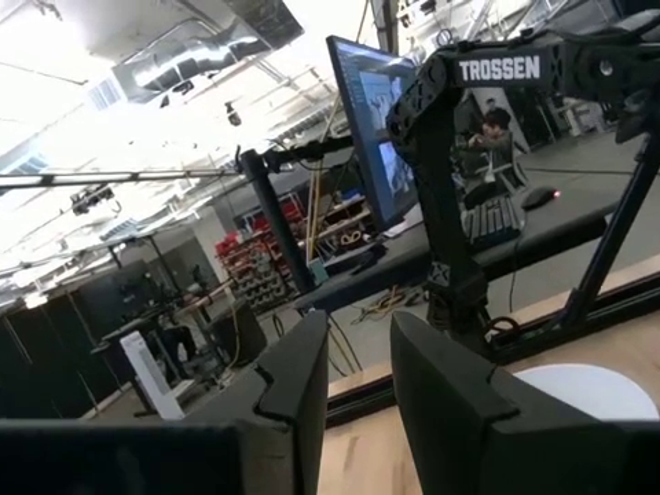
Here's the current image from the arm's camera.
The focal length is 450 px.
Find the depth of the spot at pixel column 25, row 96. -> Around 3.345 m.
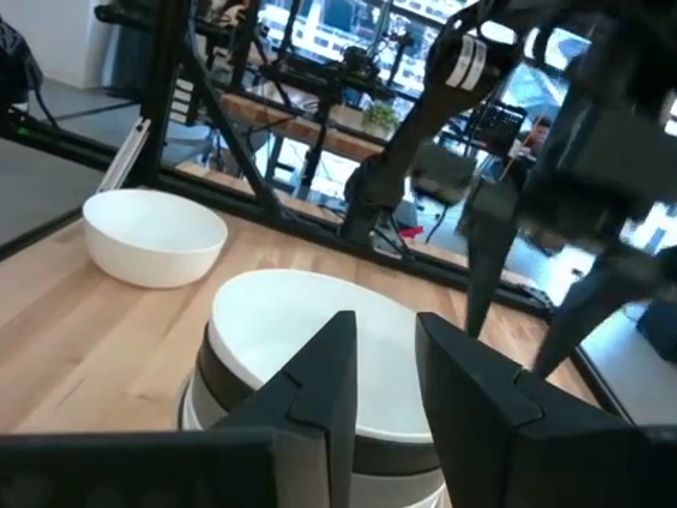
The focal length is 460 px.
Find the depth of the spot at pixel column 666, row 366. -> Around 3.015 m.
